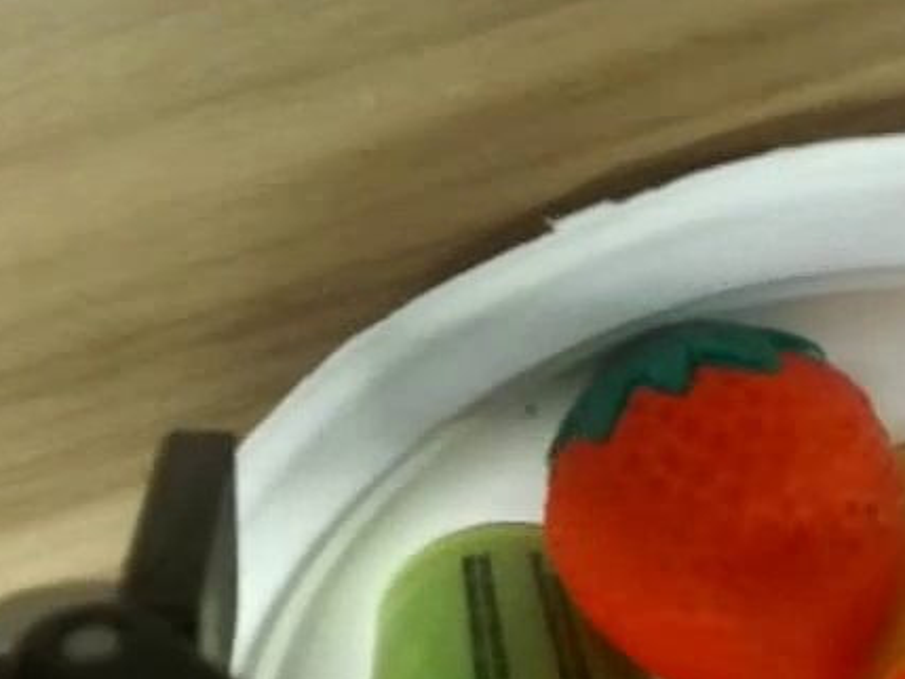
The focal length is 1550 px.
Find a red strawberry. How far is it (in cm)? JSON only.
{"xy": [726, 517], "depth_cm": 17.4}
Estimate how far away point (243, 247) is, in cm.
20.3
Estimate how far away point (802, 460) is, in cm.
17.6
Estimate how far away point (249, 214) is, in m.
0.20
